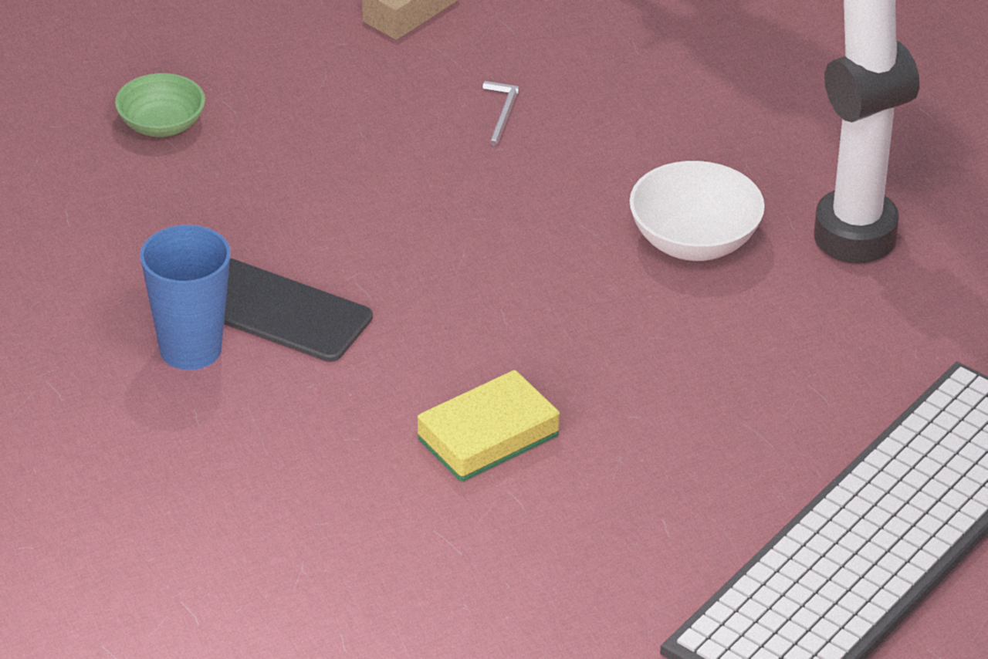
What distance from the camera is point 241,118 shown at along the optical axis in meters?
3.277

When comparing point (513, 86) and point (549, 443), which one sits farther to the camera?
point (513, 86)

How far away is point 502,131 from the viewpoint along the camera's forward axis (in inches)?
128.65

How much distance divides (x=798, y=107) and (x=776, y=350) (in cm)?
34.8

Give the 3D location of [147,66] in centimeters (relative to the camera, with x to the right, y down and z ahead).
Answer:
(-33.2, -25.1, 333.4)

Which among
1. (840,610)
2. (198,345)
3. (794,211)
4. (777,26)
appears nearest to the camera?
(840,610)

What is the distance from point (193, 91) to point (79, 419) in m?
0.437

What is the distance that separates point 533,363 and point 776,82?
46.8 centimetres

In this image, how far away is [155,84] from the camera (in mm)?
3284

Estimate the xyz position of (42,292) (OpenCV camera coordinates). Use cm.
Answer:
(-40.0, -3.3, 308.6)

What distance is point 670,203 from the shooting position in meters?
3.172

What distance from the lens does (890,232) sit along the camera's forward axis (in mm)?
3119

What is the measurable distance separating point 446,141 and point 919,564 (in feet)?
2.249

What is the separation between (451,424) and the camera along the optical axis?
2.924m

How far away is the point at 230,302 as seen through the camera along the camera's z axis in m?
3.067

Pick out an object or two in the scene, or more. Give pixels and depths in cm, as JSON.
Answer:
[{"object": "keyboard", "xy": [861, 541], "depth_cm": 284.4}, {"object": "bowl", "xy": [696, 209], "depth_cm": 317.6}]

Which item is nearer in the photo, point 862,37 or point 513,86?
point 862,37

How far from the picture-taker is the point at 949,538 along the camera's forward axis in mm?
2848
